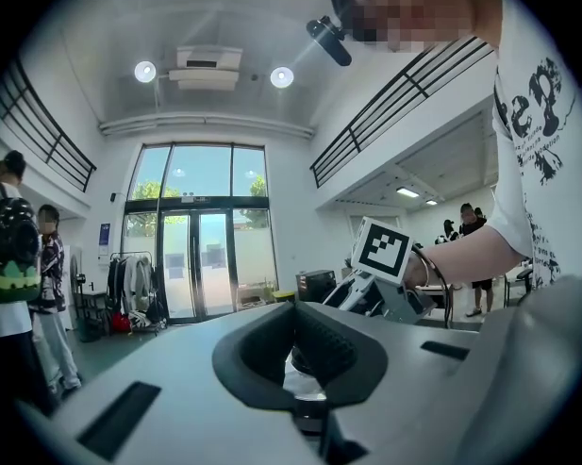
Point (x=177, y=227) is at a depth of 10 ft.
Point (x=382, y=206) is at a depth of 18 ft.
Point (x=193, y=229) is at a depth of 10 ft.
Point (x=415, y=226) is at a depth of 19 ft.
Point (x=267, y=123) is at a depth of 12 ft.
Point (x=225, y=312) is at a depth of 10 ft.
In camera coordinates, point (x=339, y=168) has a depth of 11 ft.
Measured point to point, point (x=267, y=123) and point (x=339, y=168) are 8 ft apart.
